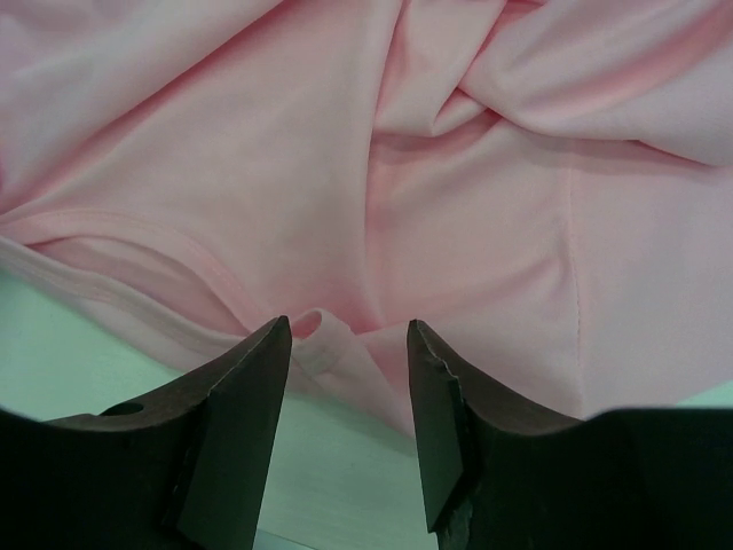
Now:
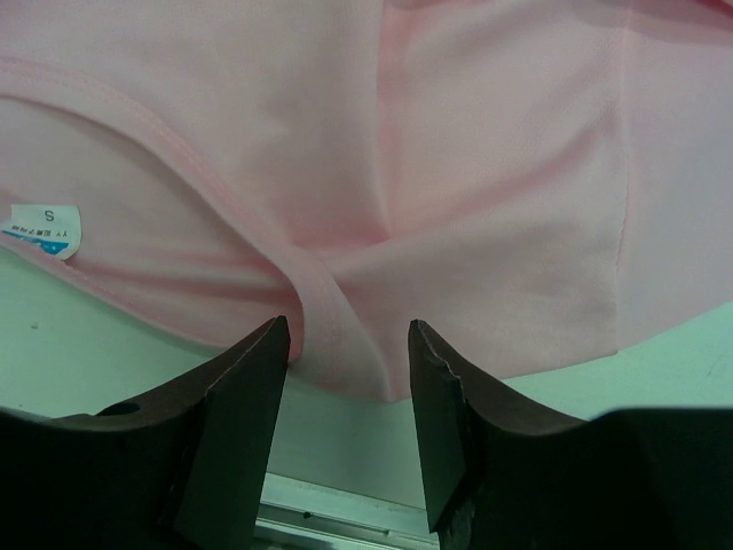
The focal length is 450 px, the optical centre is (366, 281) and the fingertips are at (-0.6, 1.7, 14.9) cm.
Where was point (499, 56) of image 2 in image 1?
[466, 195]
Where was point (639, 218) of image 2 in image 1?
[594, 320]
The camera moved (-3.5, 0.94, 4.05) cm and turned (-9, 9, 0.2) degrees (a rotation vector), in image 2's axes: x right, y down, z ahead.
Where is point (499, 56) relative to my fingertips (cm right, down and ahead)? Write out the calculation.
Match in image 1: (466, 195)
Lens distortion: small
Corrected for the turn = (466, 195) rotated by (9, -9, -0.2) degrees = (396, 121)
Parallax in x = 396 - 499 = -103 px
Pixels from centre = 396 - 366 = 30 px
Depth = (focal length * move right - pixels from centre * move ahead) / parallax = (450 * (-3.5) - 30 * 4.05) / (-103) = (-1575 - 121.5) / (-103) = -1696.5 / (-103) = 16.5 cm
Right of the camera = (x - centre x) * depth / focal length = (499 - 366) * 16.5 / 450 = 4.9 cm
Down from the camera = (y - centre y) * depth / focal length = (56 - 281) * 16.5 / 450 = -8.2 cm
Offset = (right, down, depth) - fingertips = (4.9, -8.2, 16.5) - (-0.6, 1.7, 14.9) = (5.5, -9.9, 1.6) cm
Would closing now pinch that exact spot? no
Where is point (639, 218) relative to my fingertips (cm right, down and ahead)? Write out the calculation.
Match in image 1: (594, 320)
Lens distortion: small
Corrected for the turn = (594, 320) rotated by (9, -9, -0.2) degrees = (511, 248)
Parallax in x = 511 - 639 = -128 px
Pixels from centre = 511 - 366 = 145 px
Depth = (focal length * move right - pixels from centre * move ahead) / parallax = (450 * (-3.5) - 145 * 4.05) / (-128) = (-1575 - 587.25) / (-128) = -2162.25 / (-128) = 16.9 cm
Right of the camera = (x - centre x) * depth / focal length = (639 - 366) * 16.9 / 450 = 10.3 cm
Down from the camera = (y - centre y) * depth / focal length = (218 - 281) * 16.9 / 450 = -2.4 cm
Offset = (right, down, depth) - fingertips = (10.3, -2.4, 16.9) - (-0.6, 1.7, 14.9) = (10.9, -4.1, 2.0) cm
Would closing now pinch that exact spot? no
